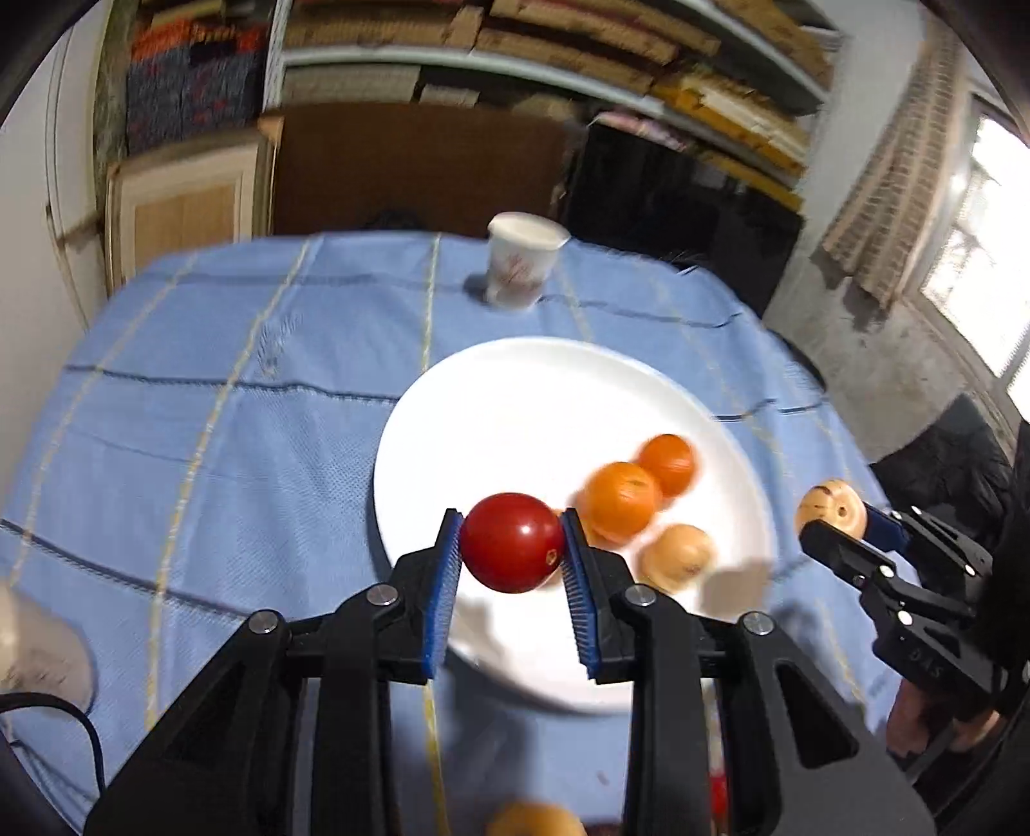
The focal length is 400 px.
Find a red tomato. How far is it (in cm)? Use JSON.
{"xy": [513, 541], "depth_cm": 10.0}
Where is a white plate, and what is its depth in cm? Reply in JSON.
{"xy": [449, 410], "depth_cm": 24.7}
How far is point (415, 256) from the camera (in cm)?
41.8
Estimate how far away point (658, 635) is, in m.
0.07
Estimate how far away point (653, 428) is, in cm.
29.5
